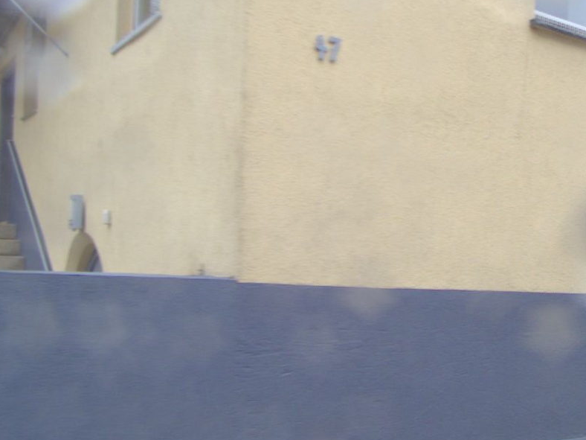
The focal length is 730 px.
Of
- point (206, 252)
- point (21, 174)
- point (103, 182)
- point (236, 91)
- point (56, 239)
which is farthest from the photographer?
point (21, 174)

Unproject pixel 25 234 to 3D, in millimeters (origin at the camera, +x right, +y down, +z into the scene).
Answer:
(-3046, 165, 8599)

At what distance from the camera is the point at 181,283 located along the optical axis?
12.7 ft

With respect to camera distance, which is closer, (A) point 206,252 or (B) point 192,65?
(A) point 206,252

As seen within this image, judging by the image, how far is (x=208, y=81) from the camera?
3.92m

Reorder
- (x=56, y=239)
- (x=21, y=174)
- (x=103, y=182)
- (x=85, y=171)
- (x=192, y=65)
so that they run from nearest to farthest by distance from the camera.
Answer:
(x=192, y=65) < (x=103, y=182) < (x=85, y=171) < (x=56, y=239) < (x=21, y=174)

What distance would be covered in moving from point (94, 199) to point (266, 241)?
2762mm

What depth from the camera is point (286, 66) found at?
3767mm

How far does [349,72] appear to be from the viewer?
3.92m

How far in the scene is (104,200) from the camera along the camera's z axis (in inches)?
222

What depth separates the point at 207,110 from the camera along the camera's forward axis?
390cm

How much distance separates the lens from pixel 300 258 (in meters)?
3.80

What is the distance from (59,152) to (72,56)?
960 millimetres

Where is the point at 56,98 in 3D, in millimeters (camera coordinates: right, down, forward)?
(-2295, -1128, 7355)

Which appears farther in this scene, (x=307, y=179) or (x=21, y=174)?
(x=21, y=174)

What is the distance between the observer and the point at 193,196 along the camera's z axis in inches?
160

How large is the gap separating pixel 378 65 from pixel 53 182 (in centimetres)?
436

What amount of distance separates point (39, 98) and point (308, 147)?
4982 millimetres

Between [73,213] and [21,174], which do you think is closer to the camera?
[73,213]

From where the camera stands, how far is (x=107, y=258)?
568 cm

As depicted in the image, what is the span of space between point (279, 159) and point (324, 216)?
1.23 ft

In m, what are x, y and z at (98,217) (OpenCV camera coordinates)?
(-1.47, -0.01, 5.66)

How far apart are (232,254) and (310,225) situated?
0.46 m
